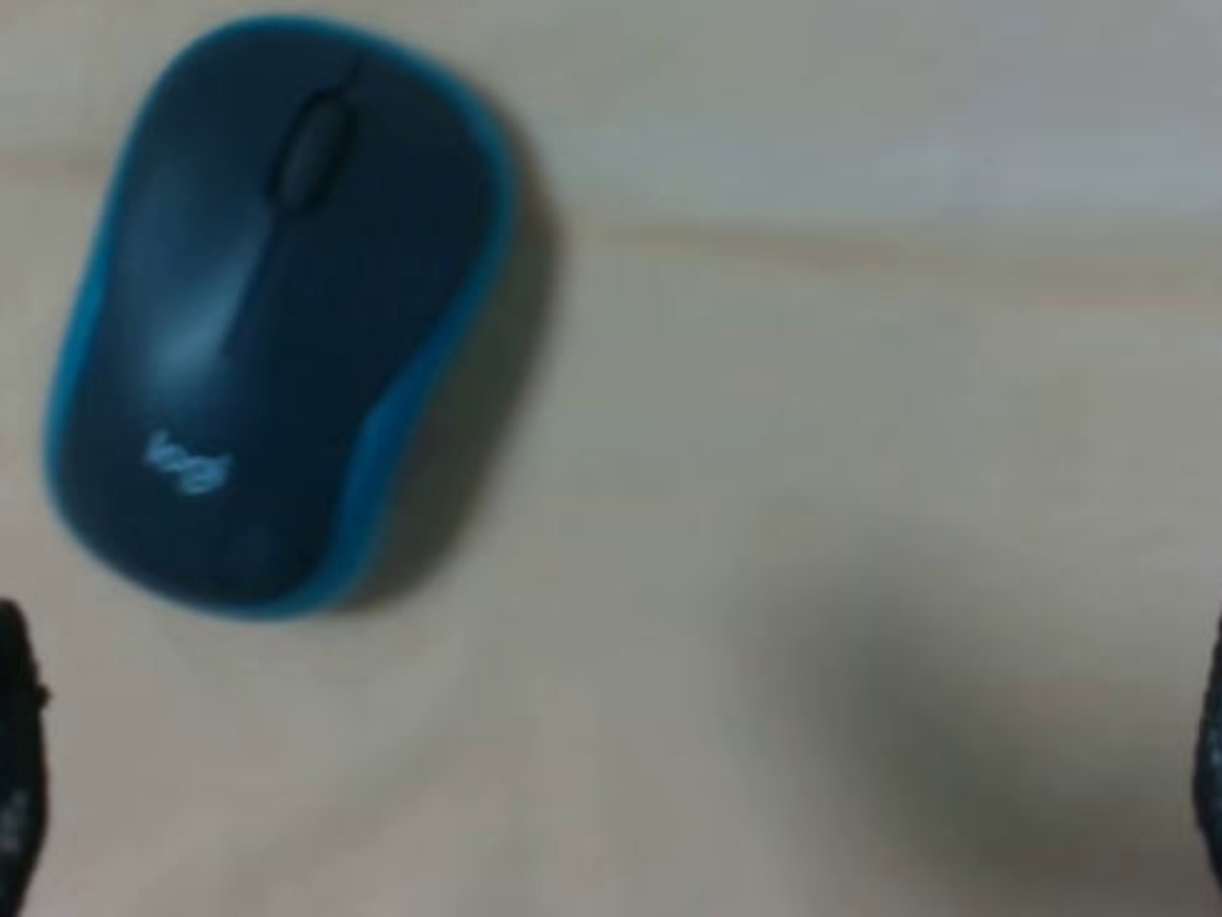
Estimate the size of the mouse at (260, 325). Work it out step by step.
Actual size ≈ 9.2 cm
Edge pixels: (147, 588), (385, 38)
Apparent size = √((385 - 147)² + (588 - 38)²) = 599 px
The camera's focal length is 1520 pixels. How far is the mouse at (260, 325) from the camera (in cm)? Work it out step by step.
Distance from the camera = focal length × actual size / apparent size = 1520 × 9.2 / 599 = 23.3 cm
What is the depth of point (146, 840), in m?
0.27
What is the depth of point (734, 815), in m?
0.26
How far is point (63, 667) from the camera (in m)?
0.27
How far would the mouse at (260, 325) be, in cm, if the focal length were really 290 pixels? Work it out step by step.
Distance from the camera = focal length × actual size / apparent size = 290 × 9.2 / 599 = 4.5 cm
